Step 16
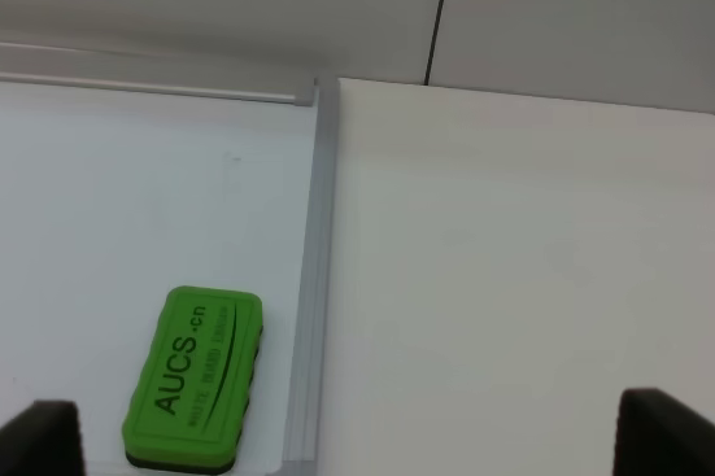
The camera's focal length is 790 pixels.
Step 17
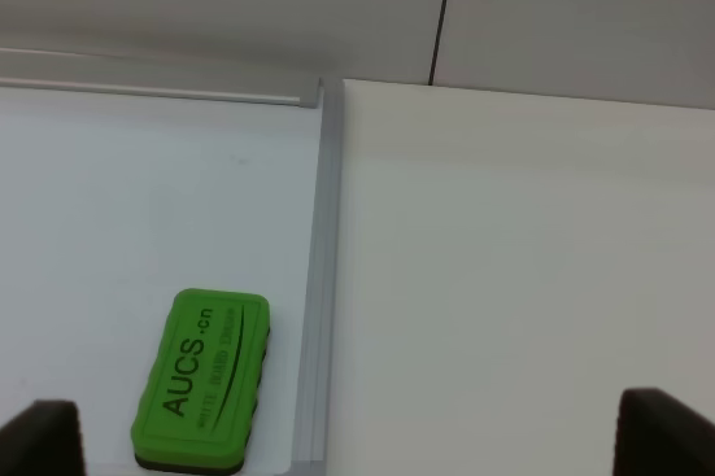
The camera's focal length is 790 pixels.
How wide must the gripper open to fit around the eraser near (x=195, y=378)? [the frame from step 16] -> around 5.9 centimetres
